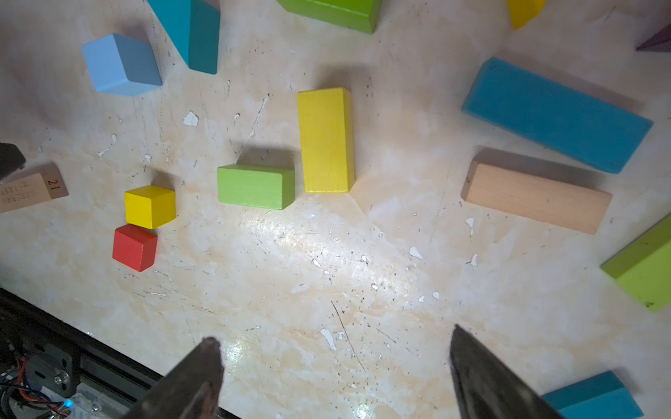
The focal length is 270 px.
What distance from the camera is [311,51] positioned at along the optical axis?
18.0 centimetres

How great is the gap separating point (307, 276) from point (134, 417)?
0.163m

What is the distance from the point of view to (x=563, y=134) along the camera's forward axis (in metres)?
0.148

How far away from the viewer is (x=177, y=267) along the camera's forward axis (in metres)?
0.254

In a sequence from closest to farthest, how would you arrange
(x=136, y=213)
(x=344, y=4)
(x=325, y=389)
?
(x=344, y=4), (x=136, y=213), (x=325, y=389)

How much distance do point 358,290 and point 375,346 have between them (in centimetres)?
5.0

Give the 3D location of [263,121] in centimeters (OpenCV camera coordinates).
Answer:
(-5.4, -6.2, 20.0)

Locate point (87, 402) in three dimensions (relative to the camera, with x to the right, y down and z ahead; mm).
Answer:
(-298, 216, 332)

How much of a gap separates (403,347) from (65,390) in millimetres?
393

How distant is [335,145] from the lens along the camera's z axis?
0.534 ft

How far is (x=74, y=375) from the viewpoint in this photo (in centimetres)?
31.2

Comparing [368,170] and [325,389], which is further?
[325,389]

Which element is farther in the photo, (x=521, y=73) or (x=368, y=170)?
(x=368, y=170)

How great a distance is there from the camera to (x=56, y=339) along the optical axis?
0.309 m

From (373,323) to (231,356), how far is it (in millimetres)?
147

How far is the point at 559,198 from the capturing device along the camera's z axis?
0.517 feet

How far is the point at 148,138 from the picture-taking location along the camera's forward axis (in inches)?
8.85

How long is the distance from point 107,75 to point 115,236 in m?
0.128

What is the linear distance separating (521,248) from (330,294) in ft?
0.472

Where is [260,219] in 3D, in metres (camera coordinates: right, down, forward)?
(-0.062, 0.007, 0.222)

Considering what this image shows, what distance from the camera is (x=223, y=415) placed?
292mm

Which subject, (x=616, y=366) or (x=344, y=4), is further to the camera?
(x=616, y=366)

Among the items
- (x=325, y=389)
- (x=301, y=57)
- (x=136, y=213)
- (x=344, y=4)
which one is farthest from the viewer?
(x=325, y=389)
